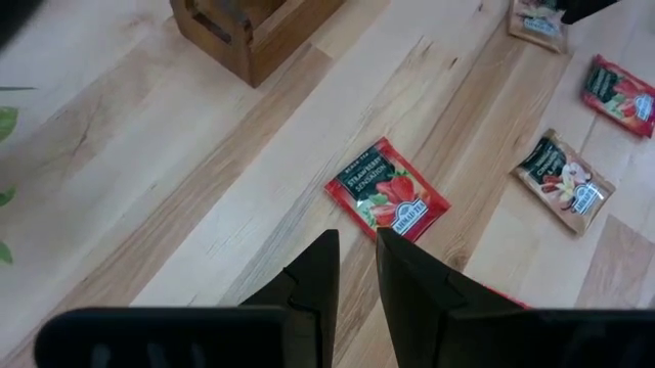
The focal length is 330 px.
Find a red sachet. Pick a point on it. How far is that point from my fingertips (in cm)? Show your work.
Where the fingertips would meet: at (360, 245), depth ≈ 11.0 cm
Red sachet: at (381, 190), depth ≈ 25.1 cm
Forward = object depth − fingertip depth = 25.1 − 11.0 = 14.1 cm
Right of the fingertips ≈ 2.9 cm
Down from the fingertips ≈ -1.7 cm
Distance = √(forward² + right² + down²) = √(14.1² + 2.9² + (-1.7)²) = 14.5 cm
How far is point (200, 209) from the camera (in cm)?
23.1
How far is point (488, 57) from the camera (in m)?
0.31
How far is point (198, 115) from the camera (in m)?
0.25
